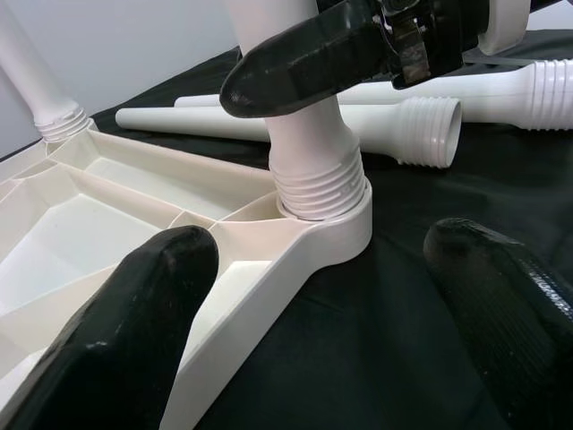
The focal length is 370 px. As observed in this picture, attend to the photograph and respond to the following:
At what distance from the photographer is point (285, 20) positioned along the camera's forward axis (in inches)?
5.19

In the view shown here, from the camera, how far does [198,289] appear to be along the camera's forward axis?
0.297 feet

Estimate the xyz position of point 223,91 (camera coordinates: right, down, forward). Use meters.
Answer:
(-0.025, -0.045, 0.133)

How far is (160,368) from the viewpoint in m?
0.069

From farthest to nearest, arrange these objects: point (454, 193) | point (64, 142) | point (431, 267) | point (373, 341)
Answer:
point (64, 142) → point (454, 193) → point (373, 341) → point (431, 267)

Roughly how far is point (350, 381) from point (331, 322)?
2.9 centimetres

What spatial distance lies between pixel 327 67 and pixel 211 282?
3.03 inches

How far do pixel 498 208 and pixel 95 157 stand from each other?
0.387m

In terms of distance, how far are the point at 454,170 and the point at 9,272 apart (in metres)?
0.308

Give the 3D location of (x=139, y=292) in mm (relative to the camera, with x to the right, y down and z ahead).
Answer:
(-27, 14, 64)

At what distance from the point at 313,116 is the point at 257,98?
34 millimetres

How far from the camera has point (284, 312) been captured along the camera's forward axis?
0.177 m

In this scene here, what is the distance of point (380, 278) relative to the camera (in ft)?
0.582

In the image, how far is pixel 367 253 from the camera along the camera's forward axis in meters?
0.194

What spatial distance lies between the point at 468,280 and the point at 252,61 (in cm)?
9.5

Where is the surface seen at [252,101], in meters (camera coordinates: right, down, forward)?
(-0.014, -0.040, 0.128)

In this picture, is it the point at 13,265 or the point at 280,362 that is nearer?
the point at 280,362

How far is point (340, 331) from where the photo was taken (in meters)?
0.160

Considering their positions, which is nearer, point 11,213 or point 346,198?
point 346,198

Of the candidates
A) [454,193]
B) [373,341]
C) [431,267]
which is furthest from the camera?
[454,193]

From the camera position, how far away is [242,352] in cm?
15.8

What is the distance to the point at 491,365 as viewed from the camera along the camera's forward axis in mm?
73

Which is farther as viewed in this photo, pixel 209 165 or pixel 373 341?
pixel 209 165
